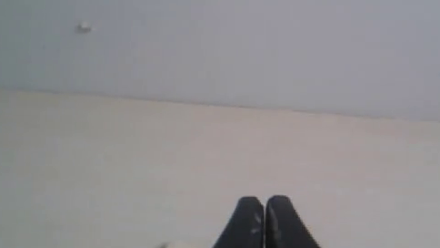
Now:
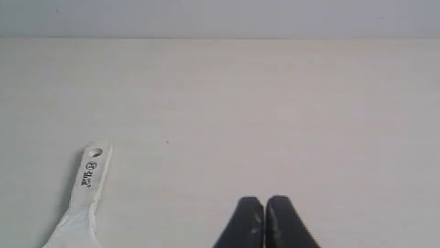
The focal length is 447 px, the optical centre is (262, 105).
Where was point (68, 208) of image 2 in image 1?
out of view
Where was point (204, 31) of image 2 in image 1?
[277, 103]
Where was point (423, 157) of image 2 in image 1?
out of view
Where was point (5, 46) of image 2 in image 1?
[98, 107]
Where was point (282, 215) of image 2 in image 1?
on the gripper
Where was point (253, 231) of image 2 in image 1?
on the gripper
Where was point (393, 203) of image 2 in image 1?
out of view
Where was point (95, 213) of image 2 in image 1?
out of view
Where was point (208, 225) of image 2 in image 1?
out of view
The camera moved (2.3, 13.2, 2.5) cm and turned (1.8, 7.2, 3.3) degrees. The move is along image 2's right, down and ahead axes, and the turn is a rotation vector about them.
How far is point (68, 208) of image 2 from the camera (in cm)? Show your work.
Same point in image 1: out of view, so can't triangulate
Depth ≈ 38.3 cm
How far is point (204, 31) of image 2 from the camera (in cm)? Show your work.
Same point in image 1: (277, 103)
Lens distortion: small
Corrected for the turn = (277, 103) rotated by (-1.8, -7.2, -3.3) degrees = (221, 118)
Disparity in y = 118 - 31 = 87 px
Pixels from centre = 118 - 105 = 13 px
Depth = (focal length · move down - pixels from centre · move ahead) / disparity = (447 · 13.2 - 13 · 2.5) / 87 = (5900.4 - 32.5) / 87 = 5867.9 / 87 = 67.4 cm
